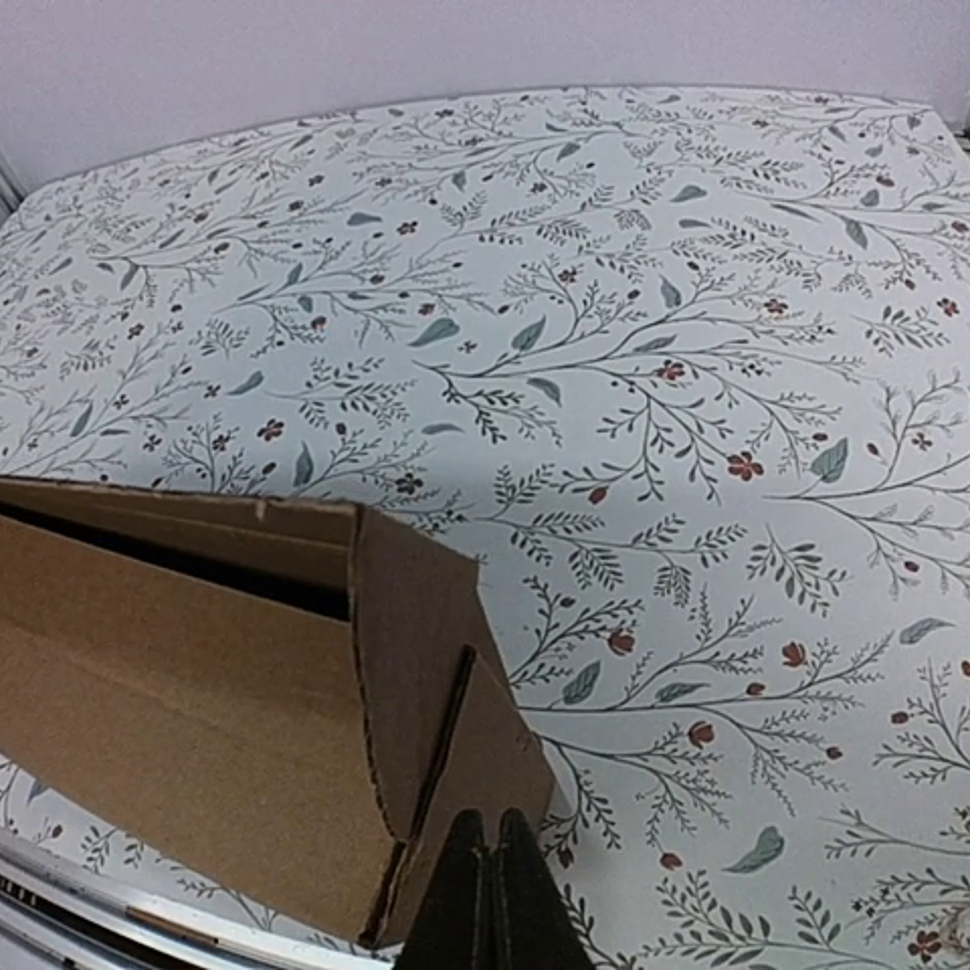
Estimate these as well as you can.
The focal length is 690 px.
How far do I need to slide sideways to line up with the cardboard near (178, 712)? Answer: I'd say 6.5 cm left.
